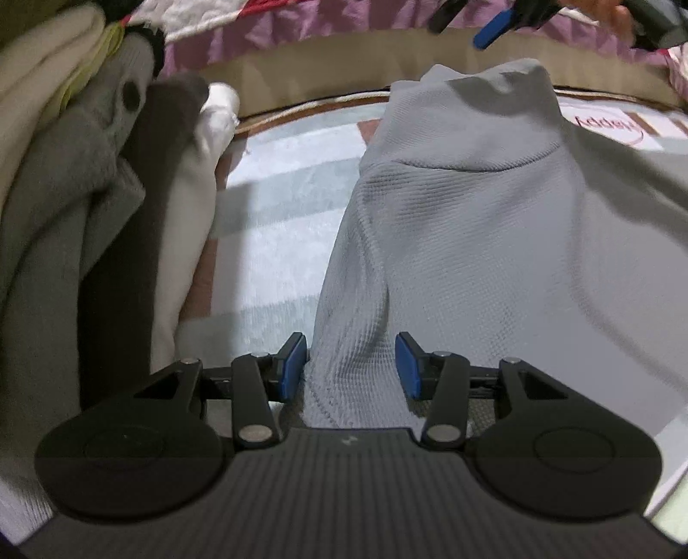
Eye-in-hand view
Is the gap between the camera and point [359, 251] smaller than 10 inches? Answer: Yes
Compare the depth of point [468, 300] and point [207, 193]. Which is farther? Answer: Point [207, 193]
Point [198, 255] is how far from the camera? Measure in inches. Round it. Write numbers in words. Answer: Nine inches
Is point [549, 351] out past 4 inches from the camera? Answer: Yes
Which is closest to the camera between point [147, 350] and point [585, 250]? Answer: Point [147, 350]
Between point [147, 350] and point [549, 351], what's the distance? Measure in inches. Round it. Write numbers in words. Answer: Eight inches
